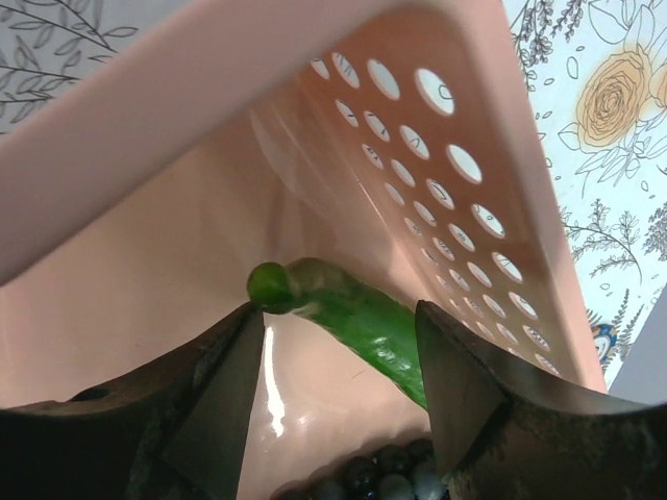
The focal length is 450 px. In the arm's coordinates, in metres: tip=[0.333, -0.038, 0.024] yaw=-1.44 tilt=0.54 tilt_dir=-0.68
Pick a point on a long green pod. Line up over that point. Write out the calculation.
Long green pod: pixel (307, 289)
Going straight down, the gripper lands at: (338, 310)
Offset right in the image ≈ -0.010 m
Offset up in the image ≈ 0.010 m
Image right, in the arm's axes = (cos(yaw), sin(yaw)) = (cos(-1.44), sin(-1.44)) = (0.130, -0.991)
Image up, in the arm's axes = (-sin(yaw), cos(yaw)) = (0.991, 0.130)
Move = offset right * image right + offset up * image up = -0.010 * (0.130, -0.991) + 0.010 * (0.991, 0.130) = (0.009, 0.011) m
Target = tip + move = (0.333, -0.038) + (0.009, 0.011) = (0.342, -0.027) m
Length of the move = sqrt(0.009^2 + 0.011^2) = 0.014 m
Lined up before moving (within 0.02 m)? 0.014 < 0.02, so yes
